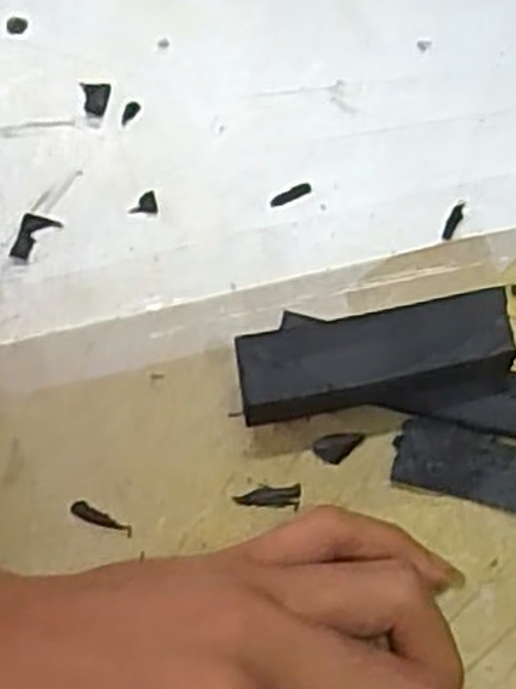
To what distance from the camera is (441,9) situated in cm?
37.6

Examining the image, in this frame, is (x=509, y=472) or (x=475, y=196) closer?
(x=509, y=472)

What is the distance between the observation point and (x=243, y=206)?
0.343 meters

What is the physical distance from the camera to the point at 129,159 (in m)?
0.358

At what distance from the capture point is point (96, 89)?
373mm

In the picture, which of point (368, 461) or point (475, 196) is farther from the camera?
point (475, 196)

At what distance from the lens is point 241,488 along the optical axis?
297 millimetres

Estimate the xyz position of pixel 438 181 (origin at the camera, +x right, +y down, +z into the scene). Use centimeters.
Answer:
(6.6, -5.9, 34.1)

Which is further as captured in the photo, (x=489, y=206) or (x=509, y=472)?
(x=489, y=206)

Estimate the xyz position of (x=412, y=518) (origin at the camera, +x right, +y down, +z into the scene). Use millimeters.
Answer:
(47, 52, 288)

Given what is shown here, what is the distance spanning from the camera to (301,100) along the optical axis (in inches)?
14.36

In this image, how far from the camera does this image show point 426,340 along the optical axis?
0.912 feet

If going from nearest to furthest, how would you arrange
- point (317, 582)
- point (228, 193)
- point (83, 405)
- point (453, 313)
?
point (317, 582) → point (453, 313) → point (83, 405) → point (228, 193)

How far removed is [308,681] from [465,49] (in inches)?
9.94

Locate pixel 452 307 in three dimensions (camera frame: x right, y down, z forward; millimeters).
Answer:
(58, -11, 281)

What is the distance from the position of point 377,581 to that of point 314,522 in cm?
3.0

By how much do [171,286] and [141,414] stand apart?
4.8 centimetres

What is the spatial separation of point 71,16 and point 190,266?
138 mm

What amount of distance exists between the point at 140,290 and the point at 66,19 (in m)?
0.139

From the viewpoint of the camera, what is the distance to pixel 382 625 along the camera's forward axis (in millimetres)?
243

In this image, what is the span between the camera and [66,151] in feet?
1.191

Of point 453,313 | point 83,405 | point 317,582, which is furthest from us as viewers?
point 83,405

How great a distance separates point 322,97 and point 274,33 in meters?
0.039
